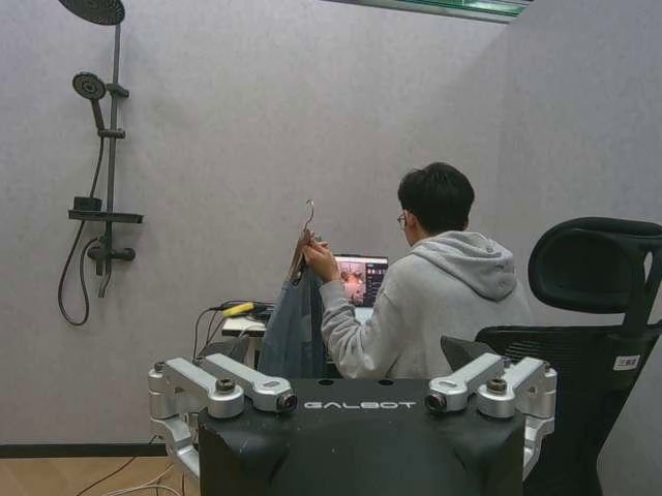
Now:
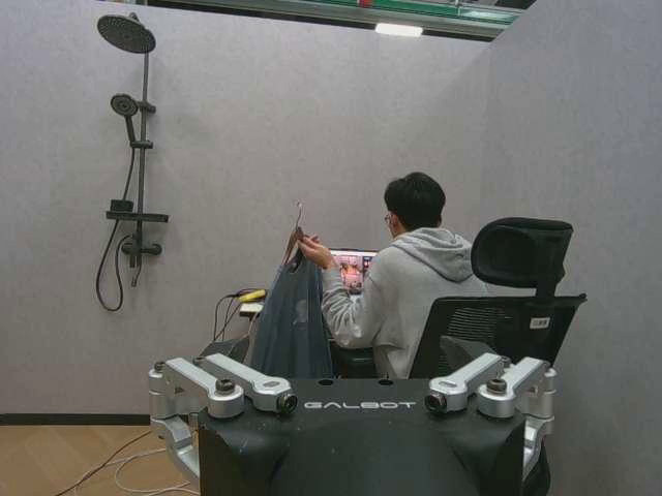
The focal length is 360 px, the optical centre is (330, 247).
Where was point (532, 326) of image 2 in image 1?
[616, 366]
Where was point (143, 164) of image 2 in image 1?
[113, 156]
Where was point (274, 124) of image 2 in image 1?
[265, 112]
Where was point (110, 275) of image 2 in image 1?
[74, 284]
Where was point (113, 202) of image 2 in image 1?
[77, 199]
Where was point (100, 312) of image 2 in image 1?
[63, 326]
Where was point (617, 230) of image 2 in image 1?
out of view
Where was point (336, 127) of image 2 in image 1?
[336, 116]
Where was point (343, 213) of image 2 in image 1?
[344, 213]
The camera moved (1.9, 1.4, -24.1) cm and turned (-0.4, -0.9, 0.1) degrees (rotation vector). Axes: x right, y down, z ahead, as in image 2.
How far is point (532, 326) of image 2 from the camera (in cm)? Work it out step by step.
Match in image 1: (616, 366)
Lens distortion: small
Without the rotation = (616, 366) rotated by (0.4, 0.9, -0.1) degrees = (625, 364)
Shift in x = 625 - 532 = 93 px
Pixels from centre = 625 - 330 = 295 px
Depth = (focal length · move right - pixels from centre · move ahead) / shift = (360 · 1.9 - 295 · (-24.1)) / 93 = (684 - (-7109.5)) / 93 = 7793.5 / 93 = 83.8 cm
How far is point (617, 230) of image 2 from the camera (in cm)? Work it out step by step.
Match in image 1: out of view, so can't triangulate
Estimated depth ≈ 124.9 cm
